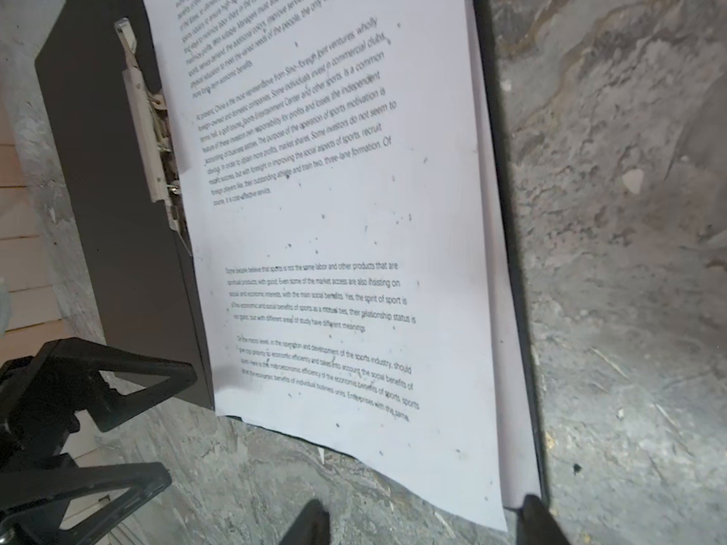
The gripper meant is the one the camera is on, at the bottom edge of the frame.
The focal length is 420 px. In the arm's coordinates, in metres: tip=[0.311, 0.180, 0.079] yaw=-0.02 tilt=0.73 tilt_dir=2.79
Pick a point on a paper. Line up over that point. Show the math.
Paper: at (303, 7)
Spot straight below the gripper: (535, 402)
Offset right in the picture ≈ -0.107 m
Offset up in the picture ≈ 0.131 m
Picture right, in the arm's axes = (cos(yaw), sin(yaw)) = (cos(-0.02), sin(-0.02)) = (1.000, -0.020)
Picture up, in the arm's axes = (-sin(yaw), cos(yaw)) = (0.020, 1.000)
Move = offset right × picture right + offset up × picture up = -0.107 × (1.000, -0.020) + 0.131 × (0.020, 1.000) = (-0.104, 0.133) m
Goal = tip + move = (0.311, 0.180) + (-0.104, 0.133) = (0.207, 0.313) m
Distance to move = √((-0.104)² + 0.133²) = 0.169 m
Lined up before the move (within 0.02 m)? 0.169 ≥ 0.02, so no
